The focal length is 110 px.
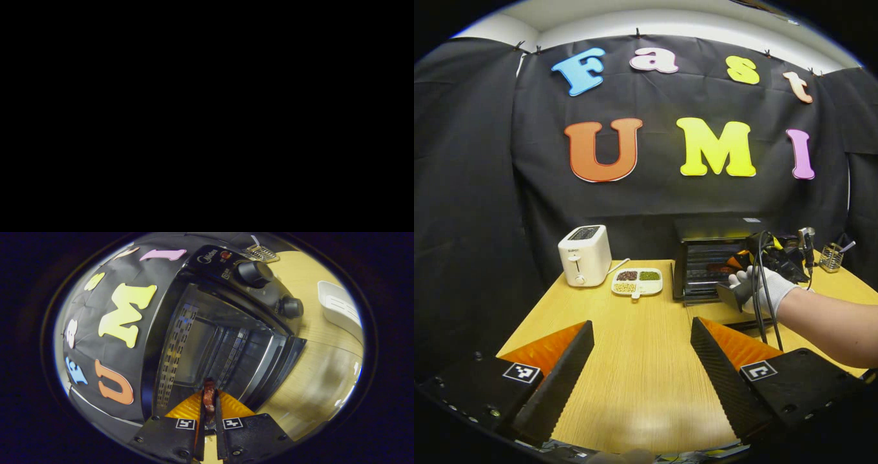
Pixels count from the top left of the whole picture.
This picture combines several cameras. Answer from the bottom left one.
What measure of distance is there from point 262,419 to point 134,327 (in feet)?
1.838

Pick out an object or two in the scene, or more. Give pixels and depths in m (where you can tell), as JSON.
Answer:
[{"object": "wire rack", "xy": [233, 361]}, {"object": "control panel", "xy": [259, 280]}, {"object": "food", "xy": [209, 394], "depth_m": 0.108}]

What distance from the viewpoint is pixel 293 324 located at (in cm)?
11.2

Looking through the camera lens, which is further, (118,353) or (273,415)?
(118,353)

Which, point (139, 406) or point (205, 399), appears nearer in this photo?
point (205, 399)

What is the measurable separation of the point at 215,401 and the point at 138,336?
1.627 ft

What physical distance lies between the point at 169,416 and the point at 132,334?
500 millimetres

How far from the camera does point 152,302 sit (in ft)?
1.310

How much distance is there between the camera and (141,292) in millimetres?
363

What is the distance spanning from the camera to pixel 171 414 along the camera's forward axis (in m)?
0.071

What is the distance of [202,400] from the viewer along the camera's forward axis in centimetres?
10.5

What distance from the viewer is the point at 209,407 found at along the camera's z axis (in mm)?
95

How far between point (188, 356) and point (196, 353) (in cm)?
3.7

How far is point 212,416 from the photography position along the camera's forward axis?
91 millimetres

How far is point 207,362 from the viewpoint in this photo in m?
0.415

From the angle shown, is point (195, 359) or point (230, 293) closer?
point (230, 293)

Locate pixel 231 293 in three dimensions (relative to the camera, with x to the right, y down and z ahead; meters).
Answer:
(0.022, -0.057, 0.077)

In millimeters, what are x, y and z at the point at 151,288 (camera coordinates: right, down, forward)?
(-276, -358, 374)
